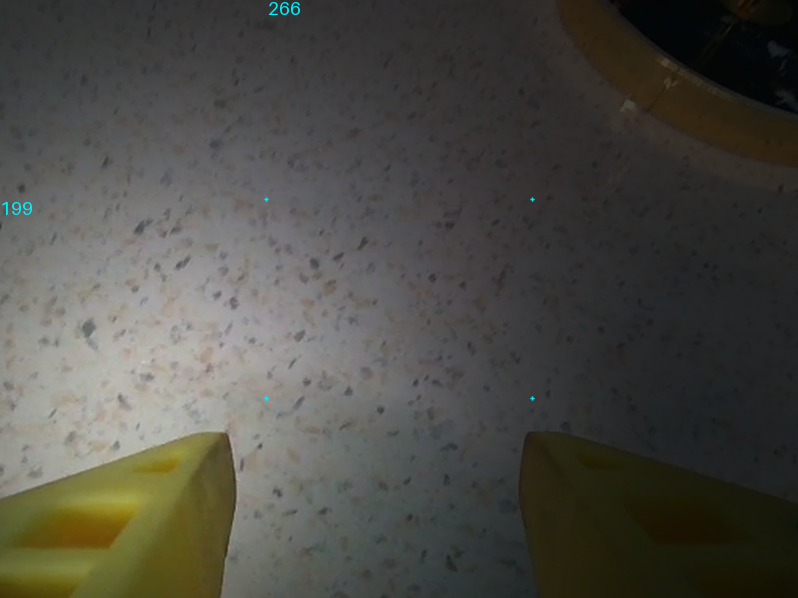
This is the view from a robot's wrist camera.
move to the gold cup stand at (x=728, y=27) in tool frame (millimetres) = right: 140, then up: 40, then forward: 185
